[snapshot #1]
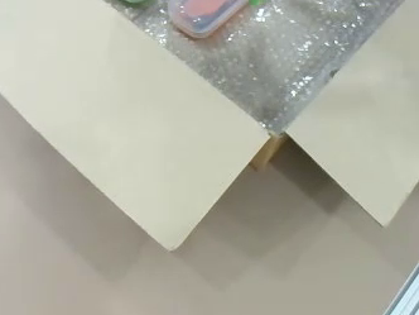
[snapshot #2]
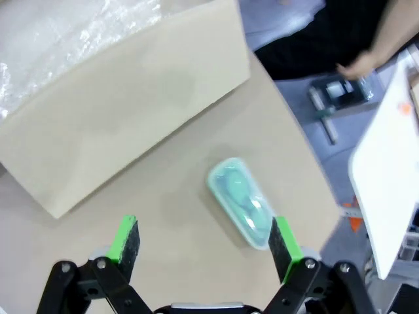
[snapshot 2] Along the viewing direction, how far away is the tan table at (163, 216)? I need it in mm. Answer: 319 mm.
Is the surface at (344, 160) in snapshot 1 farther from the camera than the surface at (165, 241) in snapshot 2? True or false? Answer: True.
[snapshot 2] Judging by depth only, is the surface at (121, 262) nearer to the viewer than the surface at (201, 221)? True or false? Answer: True.
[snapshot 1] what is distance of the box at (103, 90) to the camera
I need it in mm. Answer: 402 mm.
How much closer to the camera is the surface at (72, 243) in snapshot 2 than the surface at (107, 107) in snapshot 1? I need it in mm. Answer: 136 mm.
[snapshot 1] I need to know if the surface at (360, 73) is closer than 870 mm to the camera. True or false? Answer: True.
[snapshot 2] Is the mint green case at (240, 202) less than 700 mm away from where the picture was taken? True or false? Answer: True.
